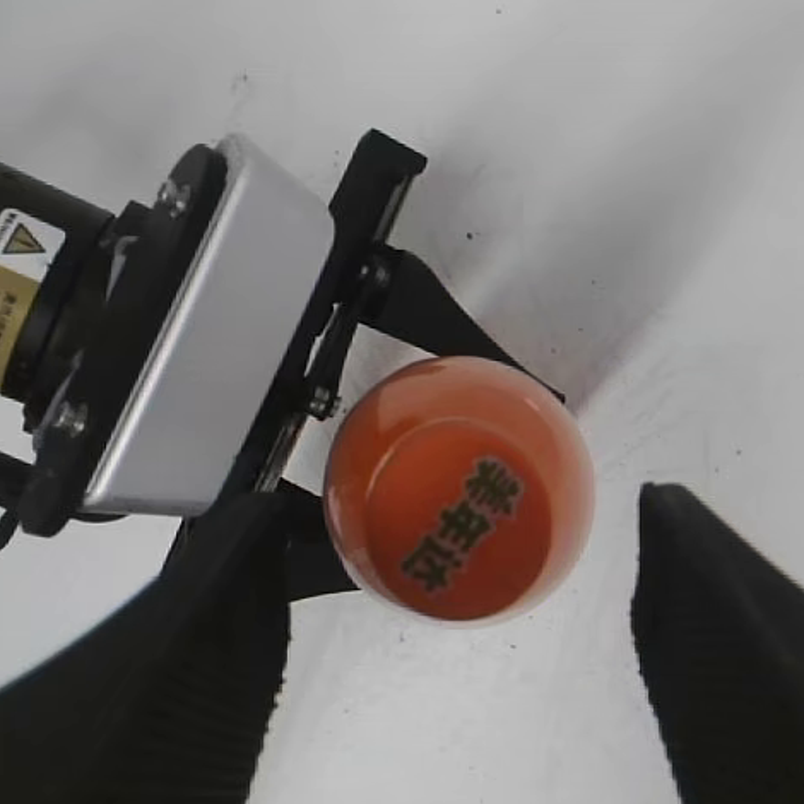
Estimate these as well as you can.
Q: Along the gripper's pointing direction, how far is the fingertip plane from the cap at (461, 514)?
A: 20 millimetres from the fingertips.
